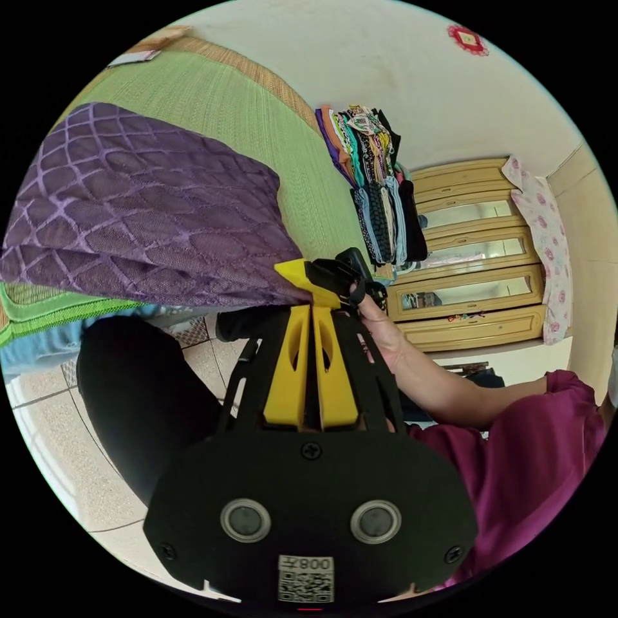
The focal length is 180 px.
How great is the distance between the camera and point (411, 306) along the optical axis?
2.10 meters

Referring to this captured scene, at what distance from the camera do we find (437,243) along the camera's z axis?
1780 millimetres

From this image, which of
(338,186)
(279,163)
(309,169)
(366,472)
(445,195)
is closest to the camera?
(366,472)

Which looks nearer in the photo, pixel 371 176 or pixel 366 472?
pixel 366 472

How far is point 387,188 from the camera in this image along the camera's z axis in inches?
36.59

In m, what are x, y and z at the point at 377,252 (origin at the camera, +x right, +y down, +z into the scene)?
(0.406, -0.392, 1.043)

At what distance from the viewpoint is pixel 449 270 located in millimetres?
1783

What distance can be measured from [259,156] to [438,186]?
2305mm

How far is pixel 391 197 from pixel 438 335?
1812 millimetres

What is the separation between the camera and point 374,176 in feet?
3.31

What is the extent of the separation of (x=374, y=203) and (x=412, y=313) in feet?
5.17

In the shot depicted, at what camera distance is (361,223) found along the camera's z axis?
105.2 centimetres

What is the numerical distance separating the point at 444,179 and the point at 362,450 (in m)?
2.69

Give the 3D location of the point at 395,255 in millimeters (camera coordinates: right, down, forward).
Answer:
(530, -381, 1044)

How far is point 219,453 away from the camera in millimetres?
44

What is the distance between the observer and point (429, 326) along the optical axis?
2.01 meters

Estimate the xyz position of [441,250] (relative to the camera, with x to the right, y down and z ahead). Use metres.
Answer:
(1.569, -0.781, 1.778)

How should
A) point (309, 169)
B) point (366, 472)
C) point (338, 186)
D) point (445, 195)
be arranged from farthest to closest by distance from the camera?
point (445, 195) > point (338, 186) > point (309, 169) > point (366, 472)

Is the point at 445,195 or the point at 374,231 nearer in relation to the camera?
the point at 374,231

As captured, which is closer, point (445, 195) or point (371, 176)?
point (371, 176)

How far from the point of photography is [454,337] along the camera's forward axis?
1.86 metres

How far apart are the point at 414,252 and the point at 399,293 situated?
125.9cm

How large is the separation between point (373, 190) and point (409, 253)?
466mm
